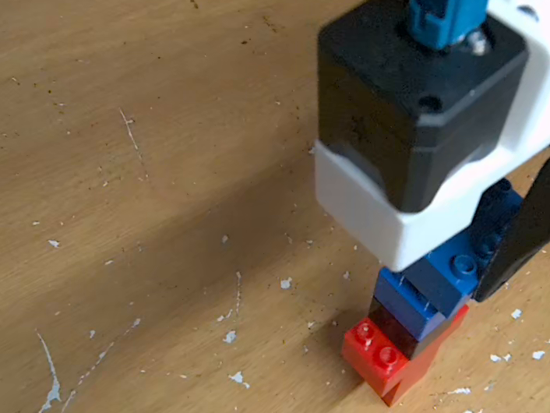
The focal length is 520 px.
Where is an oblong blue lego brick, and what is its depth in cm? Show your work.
Pixel: (410, 308)
Endpoints: (378, 278), (434, 331)
Apparent span = √((434 − 378)² + (331 − 278)²) = 77 px
Real span ≈ 3.3 cm
Depth = focal length × real span ÷ apparent span = 520 × 3.3 ÷ 77 = 22.3 cm
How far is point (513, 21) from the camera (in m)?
0.099
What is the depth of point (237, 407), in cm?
29.4
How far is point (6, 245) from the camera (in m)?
0.330
